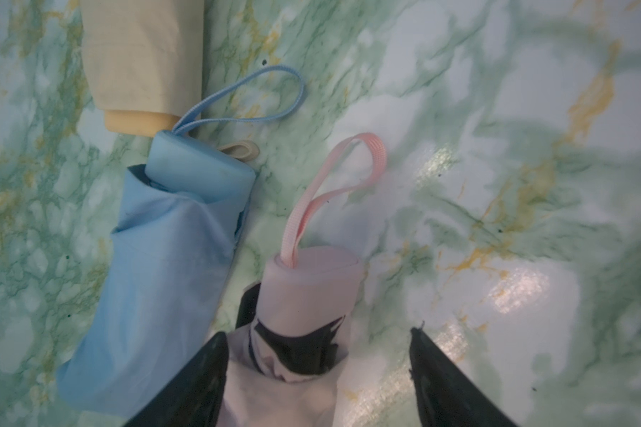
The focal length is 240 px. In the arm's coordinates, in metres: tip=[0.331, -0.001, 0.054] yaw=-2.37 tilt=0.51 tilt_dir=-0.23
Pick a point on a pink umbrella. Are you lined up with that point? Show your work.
Pink umbrella: at (310, 291)
Spot straight below the gripper: (313, 344)
Offset right in the image ≈ 0.001 m
Offset up in the image ≈ 0.023 m
Image right, in the arm's axes = (cos(yaw), sin(yaw)) = (cos(-2.37), sin(-2.37)) = (-0.717, -0.697)
Image up, in the arm's axes = (-sin(yaw), cos(yaw)) = (0.697, -0.717)
Move = offset right × image right + offset up × image up = 0.001 × (-0.717, -0.697) + 0.023 × (0.697, -0.717) = (0.015, -0.017) m
Goal = tip + move = (0.331, -0.001) + (0.015, -0.017) = (0.346, -0.018) m
Length of the move = √(0.015² + (-0.017)²) = 0.023 m
Lined up (within 0.02 m)? 0.023 ≥ 0.02, so no
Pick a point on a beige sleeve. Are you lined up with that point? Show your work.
Beige sleeve: at (142, 54)
Spot straight below the gripper: (313, 344)
Offset right in the image ≈ -0.094 m
Offset up in the image ≈ 0.123 m
Image right, in the arm's axes = (cos(yaw), sin(yaw)) = (cos(-2.37), sin(-2.37)) = (-0.717, -0.697)
Image up, in the arm's axes = (-sin(yaw), cos(yaw)) = (0.697, -0.717)
Move = offset right × image right + offset up × image up = -0.094 × (-0.717, -0.697) + 0.123 × (0.697, -0.717) = (0.153, -0.023) m
Goal = tip + move = (0.331, -0.001) + (0.153, -0.023) = (0.484, -0.024) m
Length of the move = √(0.153² + (-0.023)²) = 0.155 m
Lined up (within 0.02 m)? 0.155 ≥ 0.02, so no
